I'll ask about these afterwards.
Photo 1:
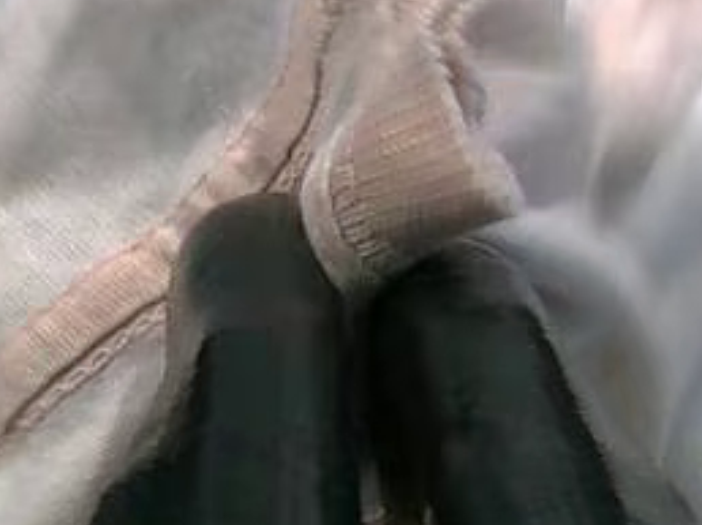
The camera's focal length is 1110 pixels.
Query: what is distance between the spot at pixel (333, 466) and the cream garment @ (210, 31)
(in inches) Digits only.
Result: 3.0
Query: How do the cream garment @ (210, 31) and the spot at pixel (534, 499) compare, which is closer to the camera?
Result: spot at pixel (534, 499)
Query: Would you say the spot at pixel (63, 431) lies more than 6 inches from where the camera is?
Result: no
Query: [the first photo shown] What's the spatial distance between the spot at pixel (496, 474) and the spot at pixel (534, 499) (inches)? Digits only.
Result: 0.1
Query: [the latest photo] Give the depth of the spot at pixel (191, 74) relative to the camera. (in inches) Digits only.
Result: 5.1
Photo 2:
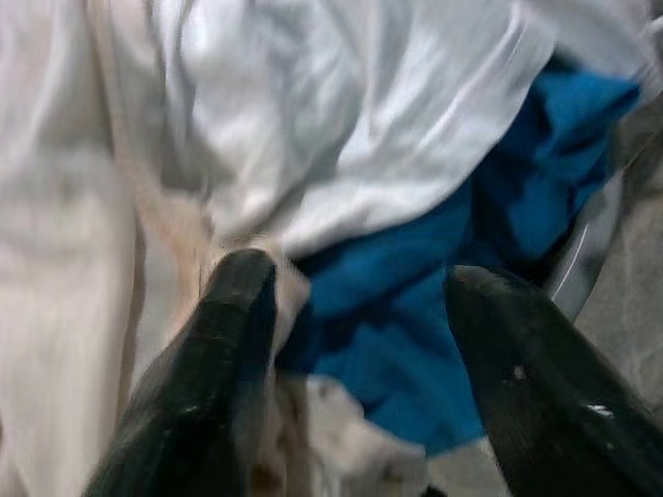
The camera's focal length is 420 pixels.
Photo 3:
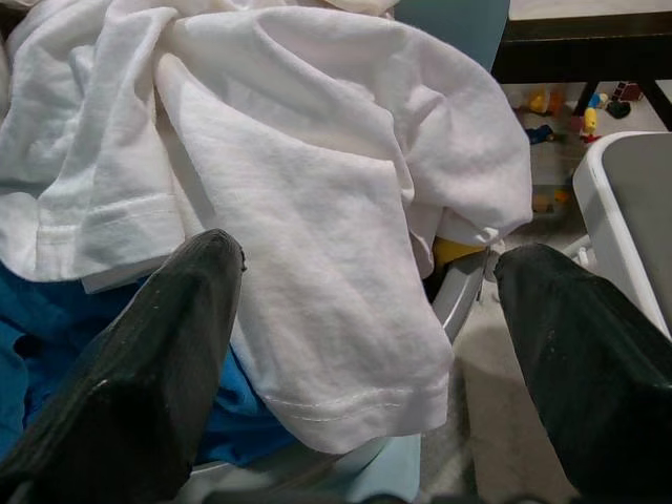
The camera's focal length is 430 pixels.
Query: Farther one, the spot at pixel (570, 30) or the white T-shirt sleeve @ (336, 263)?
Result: spot at pixel (570, 30)
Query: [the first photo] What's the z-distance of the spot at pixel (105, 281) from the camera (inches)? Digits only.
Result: 4.5
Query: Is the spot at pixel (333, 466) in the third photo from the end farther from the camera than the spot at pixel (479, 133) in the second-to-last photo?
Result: no
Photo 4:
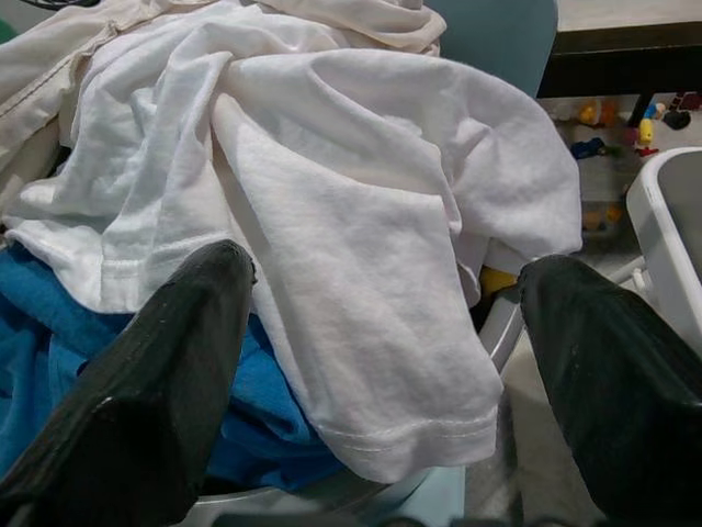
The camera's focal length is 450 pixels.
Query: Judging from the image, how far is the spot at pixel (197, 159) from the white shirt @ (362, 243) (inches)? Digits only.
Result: 2.1
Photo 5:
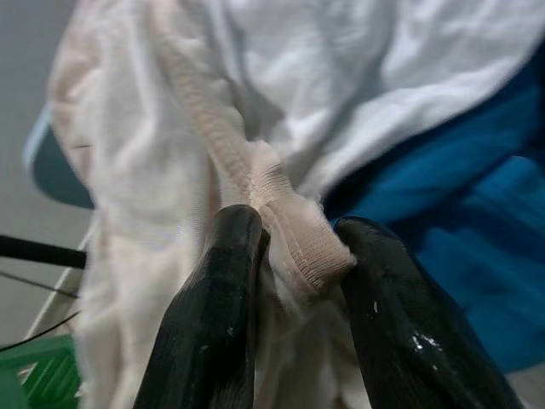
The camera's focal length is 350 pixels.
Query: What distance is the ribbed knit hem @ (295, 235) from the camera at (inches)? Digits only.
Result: 3.3
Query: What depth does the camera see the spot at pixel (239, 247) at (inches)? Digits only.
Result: 2.8
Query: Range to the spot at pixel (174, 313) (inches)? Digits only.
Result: 2.5
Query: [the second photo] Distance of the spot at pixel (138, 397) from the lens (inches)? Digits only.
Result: 2.4
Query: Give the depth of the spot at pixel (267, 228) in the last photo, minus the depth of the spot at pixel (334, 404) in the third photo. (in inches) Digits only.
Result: -1.0
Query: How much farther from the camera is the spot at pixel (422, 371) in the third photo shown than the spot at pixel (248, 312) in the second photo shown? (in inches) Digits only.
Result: 2.0
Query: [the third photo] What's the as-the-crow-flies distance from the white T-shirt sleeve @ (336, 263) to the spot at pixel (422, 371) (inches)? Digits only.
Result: 1.6
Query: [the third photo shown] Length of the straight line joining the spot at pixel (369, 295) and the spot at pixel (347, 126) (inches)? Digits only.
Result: 2.0
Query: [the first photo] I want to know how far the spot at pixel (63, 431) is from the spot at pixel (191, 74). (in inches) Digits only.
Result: 1.8
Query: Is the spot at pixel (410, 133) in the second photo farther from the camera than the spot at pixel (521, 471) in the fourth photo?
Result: no
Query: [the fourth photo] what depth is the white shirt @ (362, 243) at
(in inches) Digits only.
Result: 5.1
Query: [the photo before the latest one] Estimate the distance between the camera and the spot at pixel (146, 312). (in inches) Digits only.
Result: 2.8
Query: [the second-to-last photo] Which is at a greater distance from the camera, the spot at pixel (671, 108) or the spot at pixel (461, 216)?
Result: spot at pixel (671, 108)
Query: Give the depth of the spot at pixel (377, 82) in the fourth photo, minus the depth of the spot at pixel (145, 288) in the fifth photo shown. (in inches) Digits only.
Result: 0.9
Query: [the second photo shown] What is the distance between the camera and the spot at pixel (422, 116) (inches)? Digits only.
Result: 5.1
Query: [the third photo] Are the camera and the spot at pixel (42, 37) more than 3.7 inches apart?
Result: yes
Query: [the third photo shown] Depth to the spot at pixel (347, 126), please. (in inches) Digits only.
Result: 5.0
